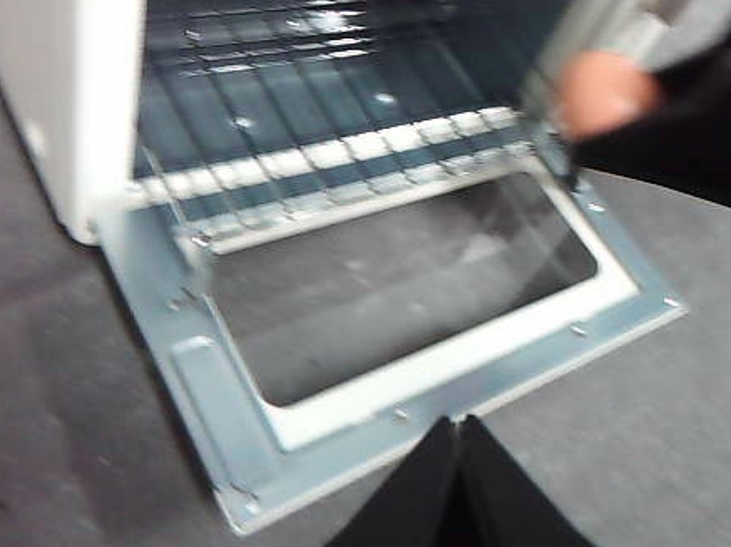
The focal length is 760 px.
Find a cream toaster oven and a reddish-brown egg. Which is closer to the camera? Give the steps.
Cream toaster oven: pixel (273, 64), depth ~ 48.5 cm
Reddish-brown egg: pixel (586, 109), depth ~ 38.5 cm
Compare the depths: 38.5 < 48.5
Closer: reddish-brown egg
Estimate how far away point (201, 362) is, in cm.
33.2
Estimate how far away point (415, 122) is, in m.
0.501
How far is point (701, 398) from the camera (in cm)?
48.6
